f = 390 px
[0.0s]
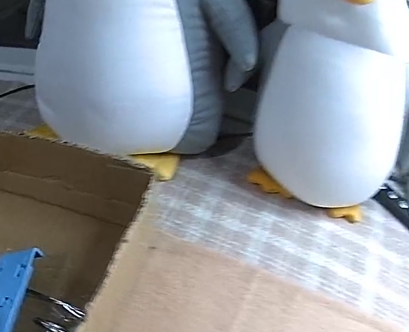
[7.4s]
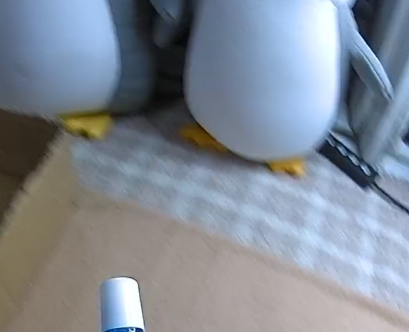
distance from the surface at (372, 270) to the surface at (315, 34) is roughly 17.2 cm
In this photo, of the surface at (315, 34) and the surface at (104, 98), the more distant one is the surface at (104, 98).
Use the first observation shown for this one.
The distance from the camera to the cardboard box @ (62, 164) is 27.7 cm.
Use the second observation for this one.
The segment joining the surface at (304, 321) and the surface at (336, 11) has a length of 20.7 cm.
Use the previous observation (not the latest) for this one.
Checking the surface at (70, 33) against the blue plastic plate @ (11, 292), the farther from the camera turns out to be the surface at (70, 33).
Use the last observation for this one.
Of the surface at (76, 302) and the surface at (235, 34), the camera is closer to the surface at (76, 302).
